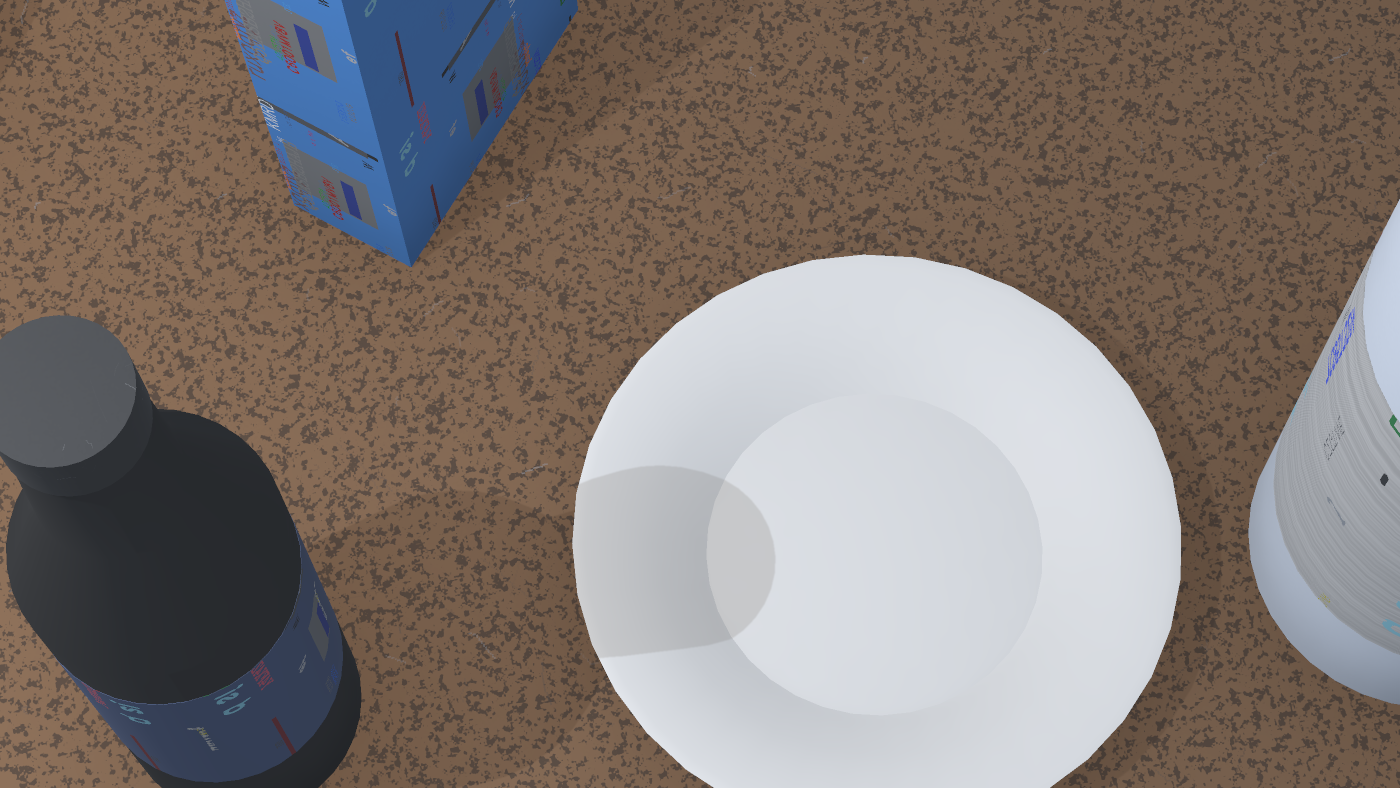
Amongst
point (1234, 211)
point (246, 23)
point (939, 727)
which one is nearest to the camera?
point (246, 23)

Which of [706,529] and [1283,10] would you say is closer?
[706,529]

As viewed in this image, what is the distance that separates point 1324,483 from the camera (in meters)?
0.70

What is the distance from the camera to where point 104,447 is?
0.56 metres

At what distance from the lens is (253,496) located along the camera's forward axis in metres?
0.64

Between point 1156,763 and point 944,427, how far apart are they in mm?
103

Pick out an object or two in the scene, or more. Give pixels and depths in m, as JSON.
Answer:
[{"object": "bottle", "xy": [167, 572], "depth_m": 0.618}]

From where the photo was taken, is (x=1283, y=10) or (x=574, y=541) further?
(x=1283, y=10)

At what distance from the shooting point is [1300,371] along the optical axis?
0.81 meters

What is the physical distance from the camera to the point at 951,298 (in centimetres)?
80.1

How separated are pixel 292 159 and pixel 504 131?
0.07 meters

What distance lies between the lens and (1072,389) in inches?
31.22

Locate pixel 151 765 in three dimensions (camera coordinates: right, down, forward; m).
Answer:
(-0.132, 0.089, 0.734)

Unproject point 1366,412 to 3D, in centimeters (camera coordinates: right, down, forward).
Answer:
(14.3, 0.4, 65.7)

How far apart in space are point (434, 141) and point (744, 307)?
9.1 cm

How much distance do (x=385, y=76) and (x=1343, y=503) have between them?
9.65 inches

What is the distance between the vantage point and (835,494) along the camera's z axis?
795 mm

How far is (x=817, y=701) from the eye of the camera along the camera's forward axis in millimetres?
776
